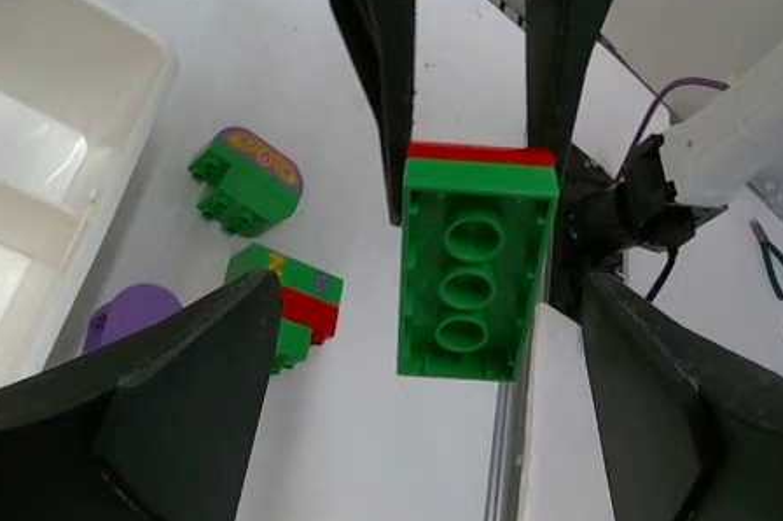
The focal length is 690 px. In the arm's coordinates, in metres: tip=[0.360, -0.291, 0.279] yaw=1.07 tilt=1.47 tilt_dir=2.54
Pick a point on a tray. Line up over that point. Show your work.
Tray: pixel (83, 65)
Going straight down, the gripper lands at: (401, 299)
Gap right in the image ≈ -0.057 m
Gap up in the image ≈ 0.174 m
Image right, in the arm's axes = (cos(yaw), sin(yaw)) = (cos(1.07), sin(1.07)) = (0.480, 0.877)
Image up, in the arm's axes = (-sin(yaw), cos(yaw)) = (-0.877, 0.480)
Move = gap right × image right + gap up × image up = -0.057 × (0.480, 0.877) + 0.174 × (-0.877, 0.480) = (-0.180, 0.034) m
Goal = tip + move = (0.360, -0.291) + (-0.180, 0.034) = (0.180, -0.257) m
Length of the move = √((-0.180)² + 0.034²) = 0.183 m
Lined up before moving (within 0.02 m)? 0.183 ≥ 0.02, so no
